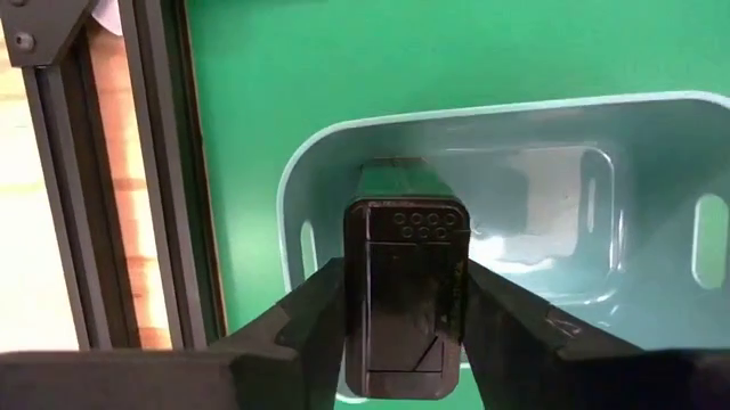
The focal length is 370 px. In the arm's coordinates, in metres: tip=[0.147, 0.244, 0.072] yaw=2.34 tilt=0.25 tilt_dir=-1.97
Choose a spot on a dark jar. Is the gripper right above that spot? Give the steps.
Dark jar: pixel (406, 289)
Going straight down, the gripper lands at: (402, 272)
Error right in the picture ≈ 0.002 m
Error up in the picture ≈ 0.001 m
Picture right, in the arm's axes = (cos(yaw), sin(yaw)) = (cos(2.34), sin(2.34)) = (-0.696, 0.718)
Picture up, in the arm's axes = (-sin(yaw), cos(yaw)) = (-0.718, -0.696)
Move = error right * picture right + error up * picture up = 0.002 * (-0.696, 0.718) + 0.001 * (-0.718, -0.696) = (-0.002, 0.001) m
New position = tip + move = (0.147, 0.244) + (-0.002, 0.001) = (0.145, 0.245) m
Distance to move = sqrt((-0.002)^2 + 0.001^2) = 0.002 m
Lined up (within 0.02 m)? 0.002 < 0.02, so yes
